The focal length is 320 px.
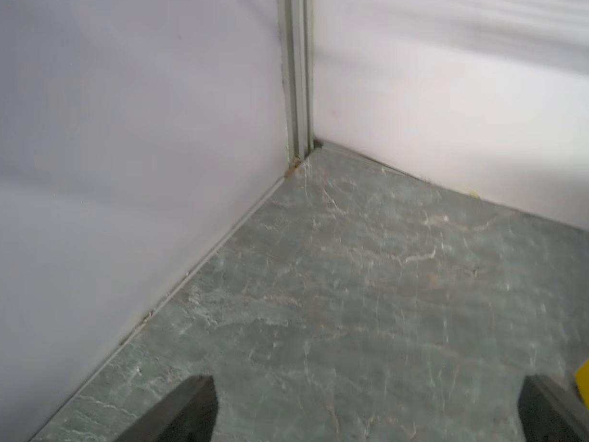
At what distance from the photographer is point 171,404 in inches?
3.66

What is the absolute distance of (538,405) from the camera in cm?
7.5

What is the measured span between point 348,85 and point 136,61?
259 mm

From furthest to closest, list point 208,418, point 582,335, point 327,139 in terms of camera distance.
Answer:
1. point 327,139
2. point 582,335
3. point 208,418

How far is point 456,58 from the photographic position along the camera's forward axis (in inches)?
13.58

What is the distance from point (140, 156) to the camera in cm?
30.1

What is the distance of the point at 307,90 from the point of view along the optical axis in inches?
18.08

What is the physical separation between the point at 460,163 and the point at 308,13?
10.52 inches

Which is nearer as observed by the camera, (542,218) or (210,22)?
(210,22)

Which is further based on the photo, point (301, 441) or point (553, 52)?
point (553, 52)

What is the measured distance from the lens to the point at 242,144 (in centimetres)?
40.8

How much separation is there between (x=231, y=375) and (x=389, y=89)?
0.353m

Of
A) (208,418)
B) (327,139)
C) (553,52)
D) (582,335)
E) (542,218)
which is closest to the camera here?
(208,418)

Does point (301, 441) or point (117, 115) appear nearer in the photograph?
point (301, 441)

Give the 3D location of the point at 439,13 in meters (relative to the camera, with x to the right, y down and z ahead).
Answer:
(0.163, -0.219, 0.332)

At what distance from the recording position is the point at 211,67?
1.106 feet

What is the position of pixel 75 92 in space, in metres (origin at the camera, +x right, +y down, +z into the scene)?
(-0.141, -0.081, 0.248)

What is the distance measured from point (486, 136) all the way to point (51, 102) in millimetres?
415

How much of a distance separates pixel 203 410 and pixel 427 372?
21.9 cm

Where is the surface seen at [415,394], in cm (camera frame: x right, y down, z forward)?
(9.6, 12.8, 24.6)

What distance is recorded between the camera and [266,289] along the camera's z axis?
0.329m

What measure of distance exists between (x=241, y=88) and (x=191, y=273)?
0.642 ft

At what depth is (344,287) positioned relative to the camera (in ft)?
1.054
